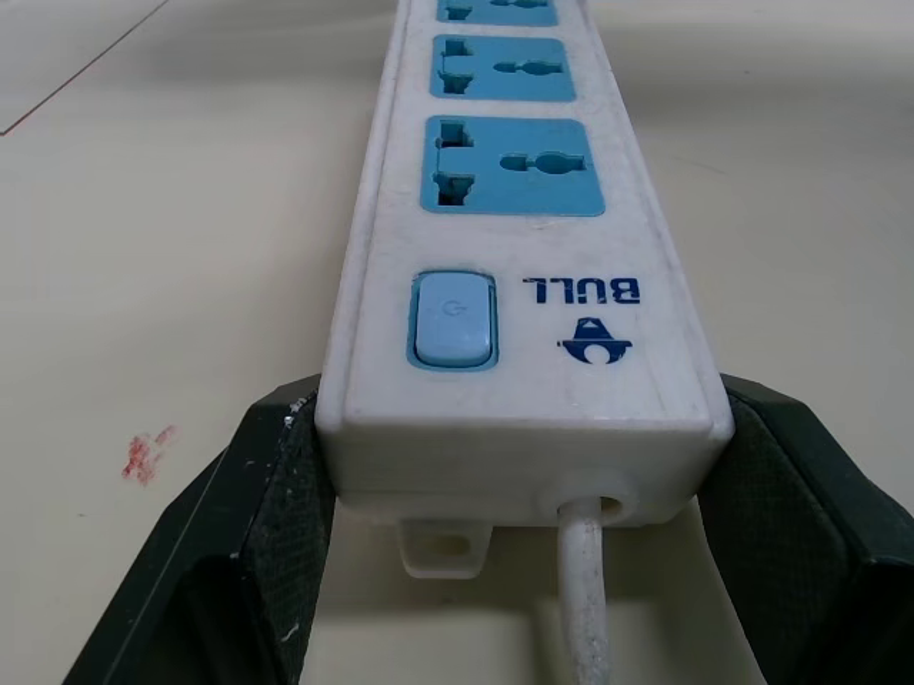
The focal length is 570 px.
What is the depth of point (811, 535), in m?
0.062
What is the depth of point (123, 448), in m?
0.110
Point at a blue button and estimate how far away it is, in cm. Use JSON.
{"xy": [454, 321], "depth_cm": 8.1}
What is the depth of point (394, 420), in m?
0.072
